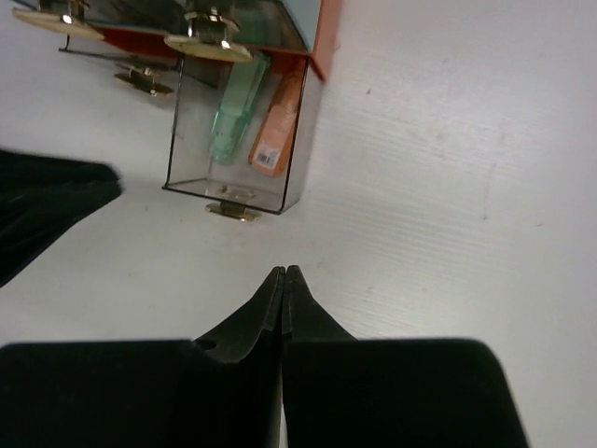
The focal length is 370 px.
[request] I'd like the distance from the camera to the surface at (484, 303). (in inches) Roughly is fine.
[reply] 11 inches
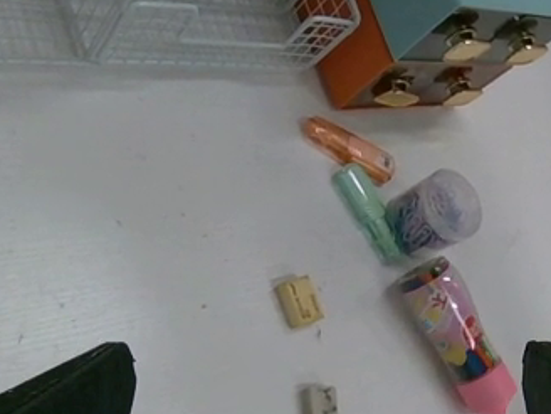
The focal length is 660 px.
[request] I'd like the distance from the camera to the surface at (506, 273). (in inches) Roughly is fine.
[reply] 23 inches
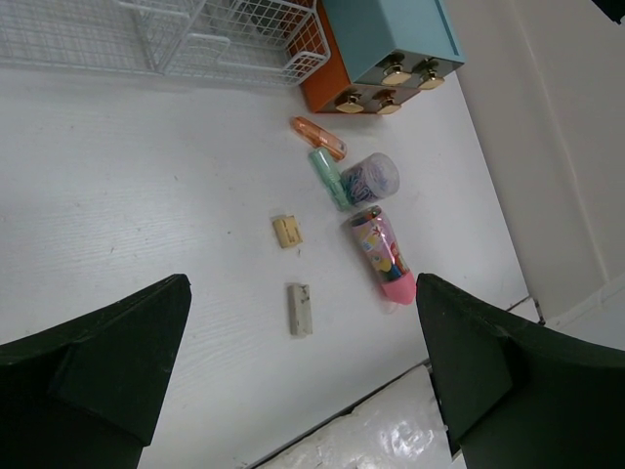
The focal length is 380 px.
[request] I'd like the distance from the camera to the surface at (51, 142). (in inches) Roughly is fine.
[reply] 12 inches
